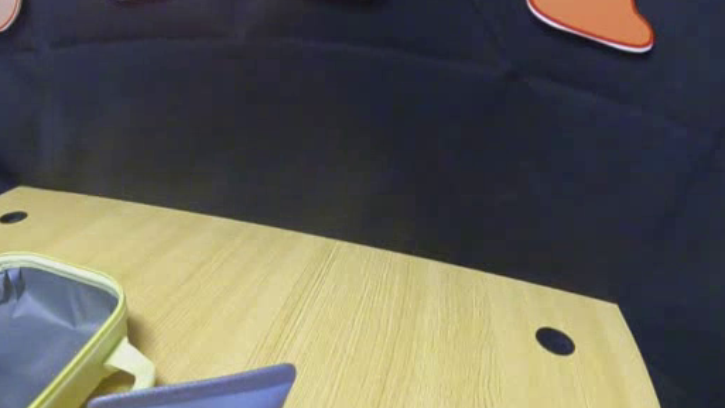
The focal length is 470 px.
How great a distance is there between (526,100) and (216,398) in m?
0.509

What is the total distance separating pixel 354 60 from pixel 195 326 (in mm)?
382

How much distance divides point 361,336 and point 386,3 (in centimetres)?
41.0

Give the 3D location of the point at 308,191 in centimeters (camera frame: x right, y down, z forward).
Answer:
(-7.2, -1.9, 61.7)

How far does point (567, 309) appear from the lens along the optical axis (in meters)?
0.568

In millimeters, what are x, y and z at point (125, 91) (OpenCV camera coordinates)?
(-319, -199, 574)

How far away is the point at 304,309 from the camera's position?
18.92 inches

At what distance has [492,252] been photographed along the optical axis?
1.985 feet

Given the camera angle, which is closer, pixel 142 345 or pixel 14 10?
pixel 142 345

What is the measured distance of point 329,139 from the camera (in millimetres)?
572

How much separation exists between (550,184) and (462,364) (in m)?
0.270

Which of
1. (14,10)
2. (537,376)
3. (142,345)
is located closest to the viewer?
(142,345)

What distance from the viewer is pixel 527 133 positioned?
516 millimetres

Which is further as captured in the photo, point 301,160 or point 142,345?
point 301,160

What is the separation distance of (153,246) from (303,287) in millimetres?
220

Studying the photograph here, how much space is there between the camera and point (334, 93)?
53.9 cm

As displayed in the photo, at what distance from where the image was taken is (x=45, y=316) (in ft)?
1.210

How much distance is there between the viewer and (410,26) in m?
0.482

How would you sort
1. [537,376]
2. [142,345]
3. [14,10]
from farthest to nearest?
1. [14,10]
2. [537,376]
3. [142,345]

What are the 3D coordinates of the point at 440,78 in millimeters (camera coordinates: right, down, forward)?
(99, -164, 507)

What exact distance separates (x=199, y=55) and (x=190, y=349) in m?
0.411

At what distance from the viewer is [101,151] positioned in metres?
0.635
